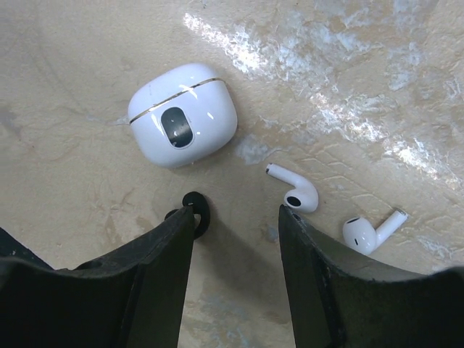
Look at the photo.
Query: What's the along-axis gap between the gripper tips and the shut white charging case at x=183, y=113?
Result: 2.6 cm.
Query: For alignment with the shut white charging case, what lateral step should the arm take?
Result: 2.4 cm to the left.
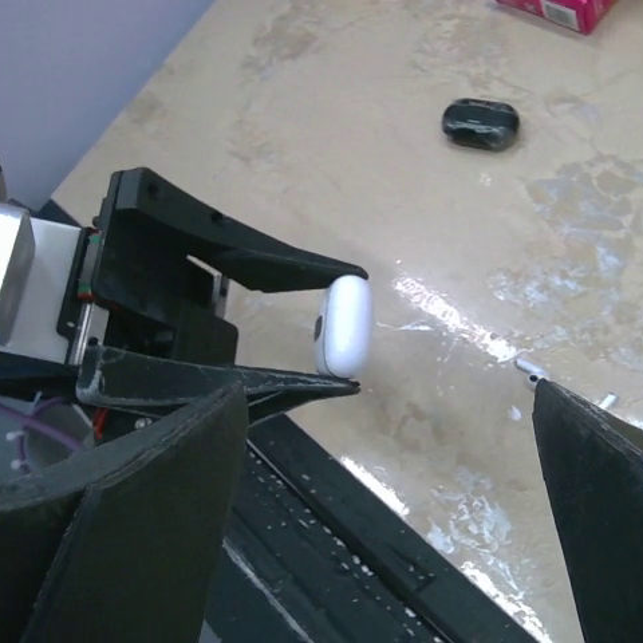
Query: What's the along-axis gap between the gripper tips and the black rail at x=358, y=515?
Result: 5.9 cm.
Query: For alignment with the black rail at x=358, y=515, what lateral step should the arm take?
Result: 2.4 cm to the left.
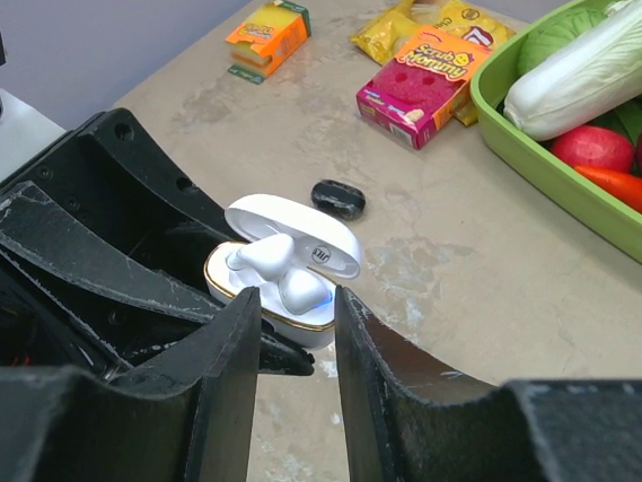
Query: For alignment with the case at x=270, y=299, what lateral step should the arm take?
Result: 0.9 cm to the left.
